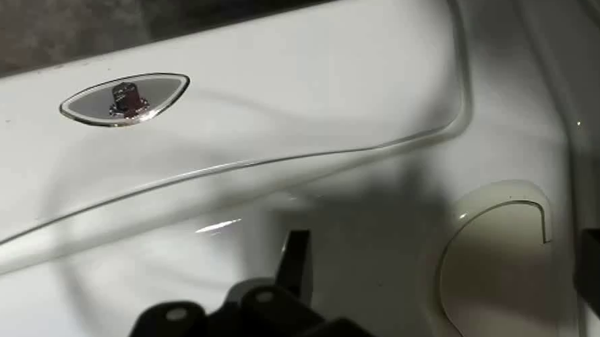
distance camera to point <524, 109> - 40.8 centimetres.
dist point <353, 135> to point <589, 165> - 22.5 centimetres.
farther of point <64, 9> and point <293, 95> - Point <64, 9>.
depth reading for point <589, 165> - 42.7 centimetres.
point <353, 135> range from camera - 39.0 centimetres.
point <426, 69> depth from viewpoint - 39.4 centimetres.
